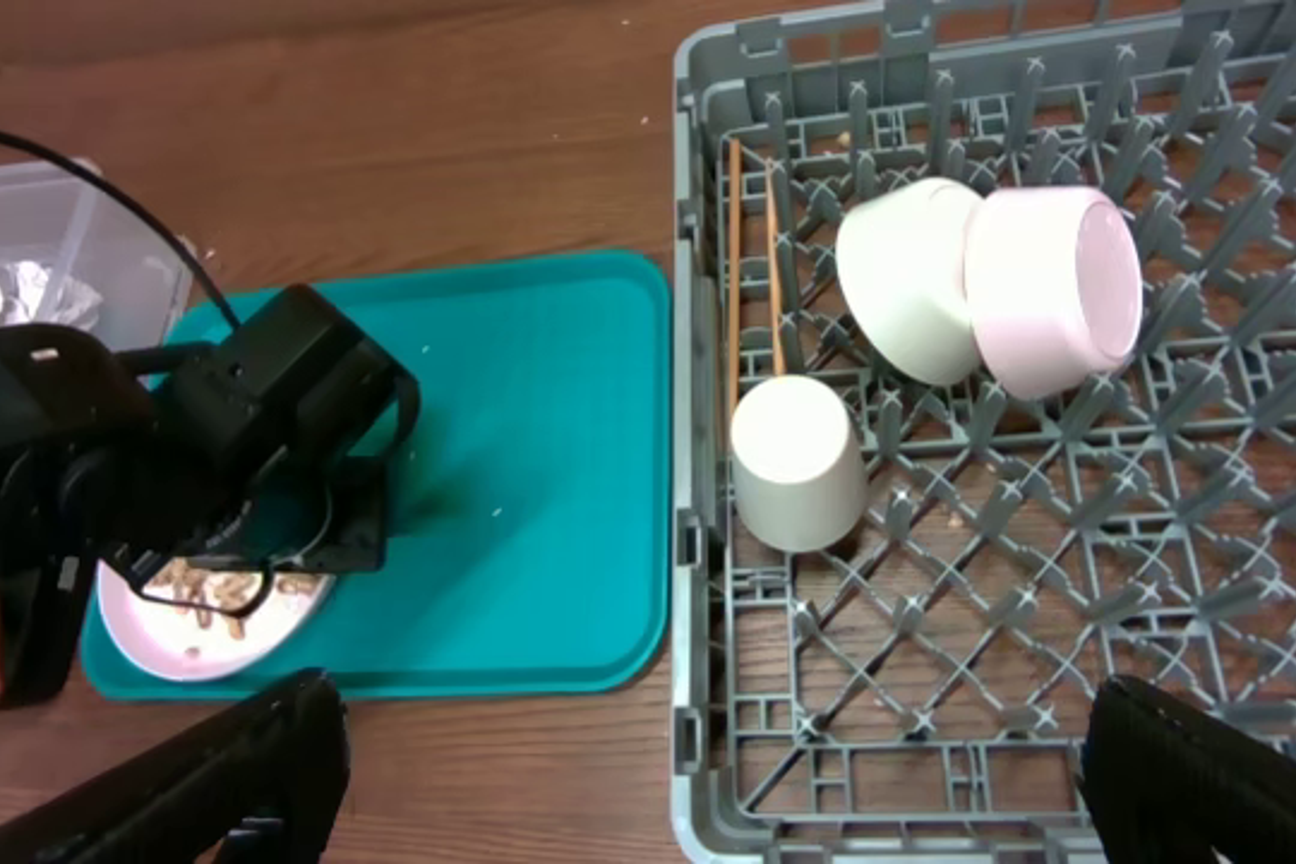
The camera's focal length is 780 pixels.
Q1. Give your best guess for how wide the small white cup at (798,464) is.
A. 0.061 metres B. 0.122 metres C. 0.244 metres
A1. A

